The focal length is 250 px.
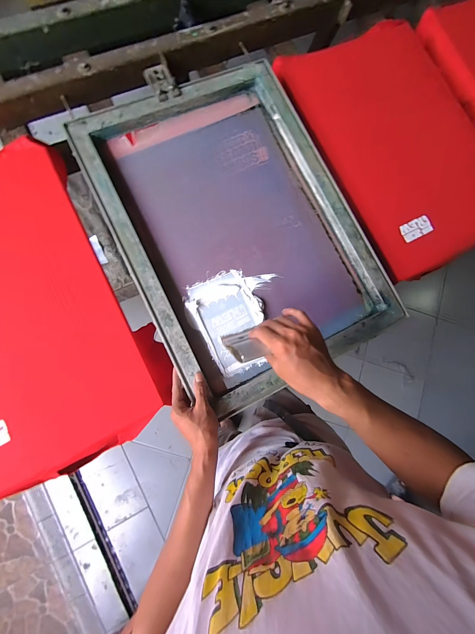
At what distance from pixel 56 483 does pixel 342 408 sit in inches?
59.51

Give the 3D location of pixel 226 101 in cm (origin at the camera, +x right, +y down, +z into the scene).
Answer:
(-2.6, -50.1, 58.3)

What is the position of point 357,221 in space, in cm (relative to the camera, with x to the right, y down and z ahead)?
(26.4, -20.9, 55.1)

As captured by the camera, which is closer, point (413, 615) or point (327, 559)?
point (413, 615)

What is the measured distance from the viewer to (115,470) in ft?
4.22

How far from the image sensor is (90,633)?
1182mm

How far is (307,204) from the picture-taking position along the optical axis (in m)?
0.57

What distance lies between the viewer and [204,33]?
56.0 cm

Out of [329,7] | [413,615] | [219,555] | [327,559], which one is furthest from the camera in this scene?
[329,7]

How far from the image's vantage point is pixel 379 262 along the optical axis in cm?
54.4

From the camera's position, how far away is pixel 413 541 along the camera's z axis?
0.20m

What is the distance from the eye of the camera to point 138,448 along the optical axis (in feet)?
4.26

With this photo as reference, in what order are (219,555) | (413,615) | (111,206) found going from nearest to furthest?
1. (413,615)
2. (219,555)
3. (111,206)

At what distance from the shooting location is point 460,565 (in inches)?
6.99

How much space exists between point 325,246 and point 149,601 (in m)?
0.66

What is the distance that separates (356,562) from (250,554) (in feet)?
0.34

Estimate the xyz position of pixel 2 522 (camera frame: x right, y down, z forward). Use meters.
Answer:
(-1.134, 0.992, 1.210)

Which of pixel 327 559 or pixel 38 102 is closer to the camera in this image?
pixel 327 559

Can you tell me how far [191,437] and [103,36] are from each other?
88.7cm

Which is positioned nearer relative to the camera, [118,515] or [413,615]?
[413,615]

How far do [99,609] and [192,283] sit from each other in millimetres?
1704

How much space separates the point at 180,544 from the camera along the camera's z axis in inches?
14.02

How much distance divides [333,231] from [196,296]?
339 mm
